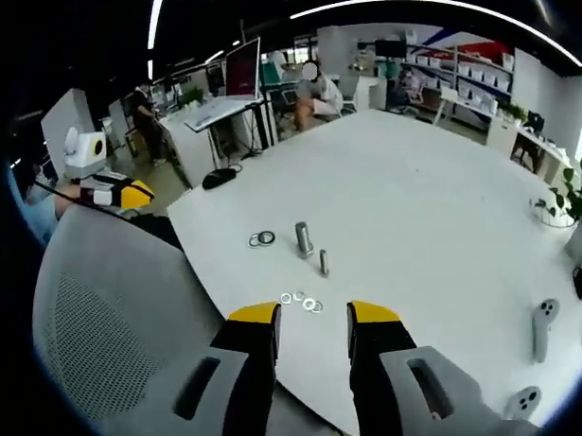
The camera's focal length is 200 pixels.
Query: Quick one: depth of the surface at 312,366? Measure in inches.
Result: ~8.2 in
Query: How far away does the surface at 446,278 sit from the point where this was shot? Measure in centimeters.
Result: ~25.2 cm
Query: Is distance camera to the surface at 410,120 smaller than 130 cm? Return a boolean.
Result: true
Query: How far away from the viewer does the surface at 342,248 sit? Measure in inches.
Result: ~13.6 in
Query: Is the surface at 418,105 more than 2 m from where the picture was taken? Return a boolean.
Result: true
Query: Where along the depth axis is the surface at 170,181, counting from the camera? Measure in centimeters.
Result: ~283.2 cm
